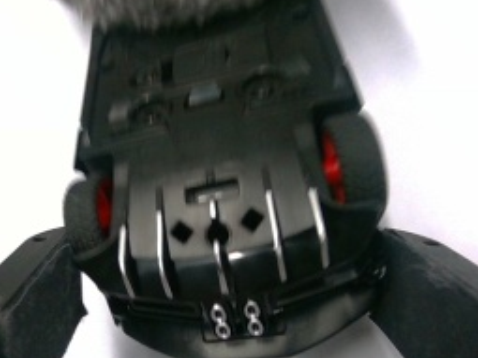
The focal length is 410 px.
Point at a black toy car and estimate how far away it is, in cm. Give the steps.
Pixel: (224, 207)
Edge pixels: (66, 218), (379, 157)
Apparent size = √((379 − 66)² + (218 − 157)²) = 319 px
Physical size ≈ 6.1 cm
Depth = focal length × physical size ÷ apparent size = 410 × 6.1 ÷ 319 = 7.8 cm
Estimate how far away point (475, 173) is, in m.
0.116
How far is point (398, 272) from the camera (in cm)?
7.8
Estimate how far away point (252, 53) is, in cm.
8.9
